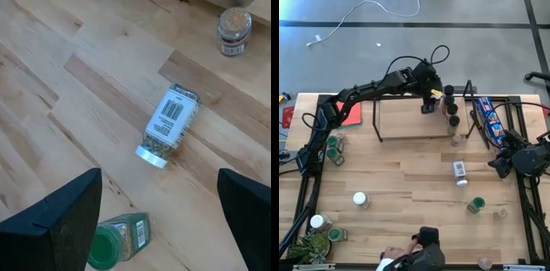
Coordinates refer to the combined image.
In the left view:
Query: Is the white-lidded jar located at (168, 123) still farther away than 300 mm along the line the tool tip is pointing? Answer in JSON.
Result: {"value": false}
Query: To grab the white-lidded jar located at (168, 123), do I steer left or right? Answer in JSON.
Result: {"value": "right"}
